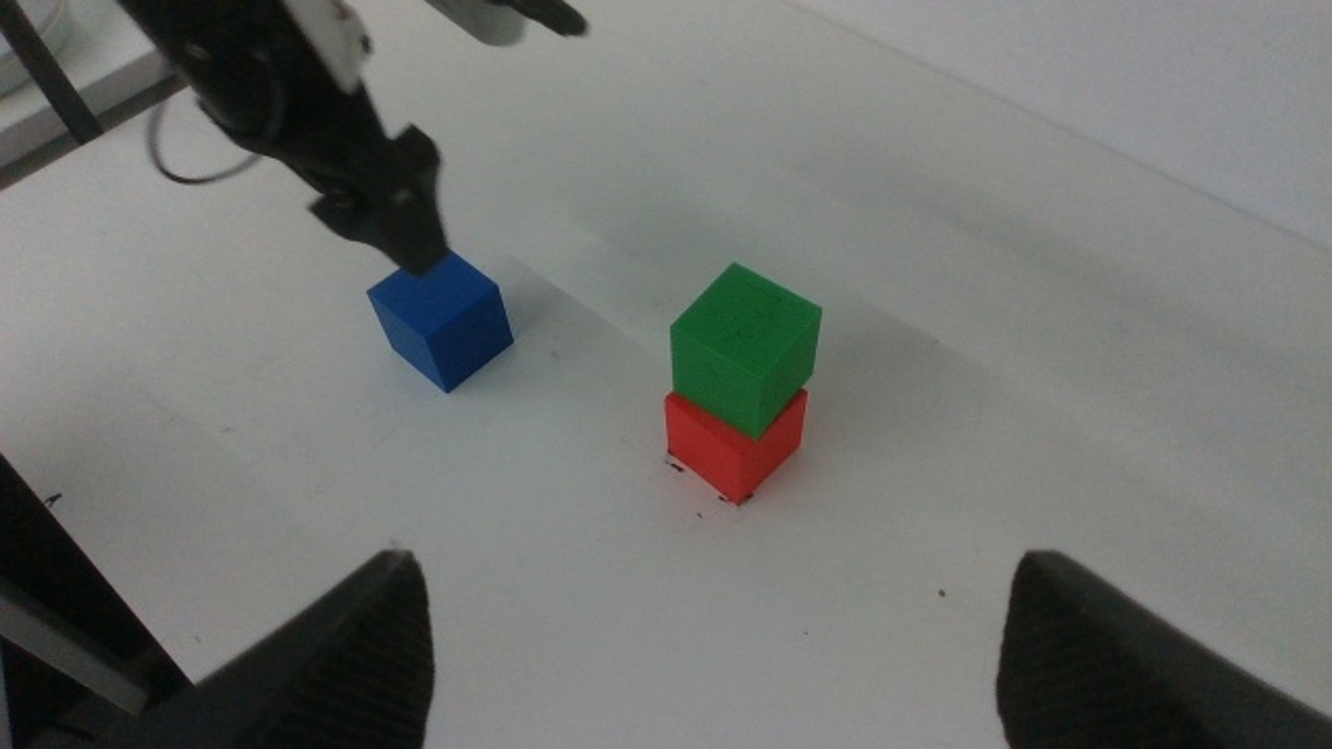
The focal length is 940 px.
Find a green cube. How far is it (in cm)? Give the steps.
Location: (746, 329)
Endpoints: (705, 409), (779, 287)
Size in the image = √((779 - 705)² + (409 - 287)²) = 143 px
Real size ≈ 6.8 cm
Depth = focal length · real size / size in the image = 940 · 6.8 / 143 = 44.7 cm
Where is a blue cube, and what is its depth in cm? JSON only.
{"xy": [442, 308], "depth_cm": 49.8}
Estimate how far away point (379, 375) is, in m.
0.533
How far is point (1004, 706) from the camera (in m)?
0.121
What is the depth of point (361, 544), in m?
0.473
